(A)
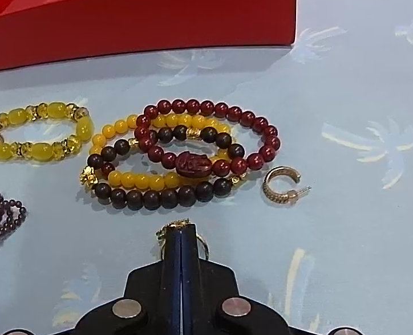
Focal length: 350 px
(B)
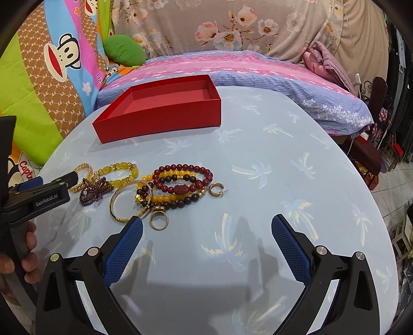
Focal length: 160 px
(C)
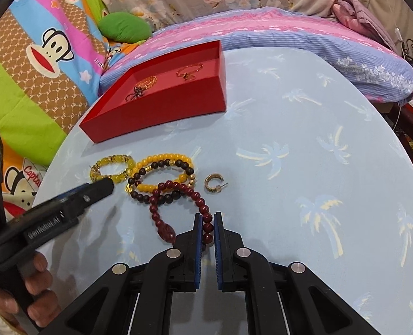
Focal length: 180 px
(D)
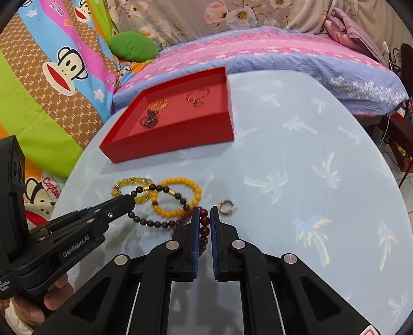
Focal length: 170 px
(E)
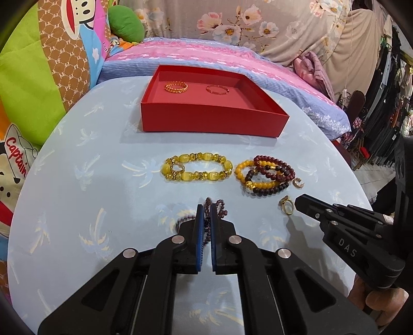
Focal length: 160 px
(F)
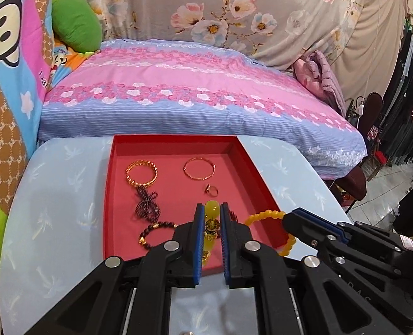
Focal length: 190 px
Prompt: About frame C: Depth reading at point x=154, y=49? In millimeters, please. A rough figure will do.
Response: 507mm

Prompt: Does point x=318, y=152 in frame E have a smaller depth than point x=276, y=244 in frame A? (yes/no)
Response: no

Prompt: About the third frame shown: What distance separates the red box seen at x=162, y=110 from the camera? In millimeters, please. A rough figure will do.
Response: 215mm

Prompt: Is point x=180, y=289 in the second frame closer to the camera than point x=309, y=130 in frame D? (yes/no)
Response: yes

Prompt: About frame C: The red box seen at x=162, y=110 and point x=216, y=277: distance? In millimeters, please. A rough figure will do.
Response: 197mm

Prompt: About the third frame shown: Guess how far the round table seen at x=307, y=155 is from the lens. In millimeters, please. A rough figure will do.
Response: 146mm

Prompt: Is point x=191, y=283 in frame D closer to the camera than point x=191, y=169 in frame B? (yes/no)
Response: yes

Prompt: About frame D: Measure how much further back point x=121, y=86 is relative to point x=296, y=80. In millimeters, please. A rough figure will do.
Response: 310mm

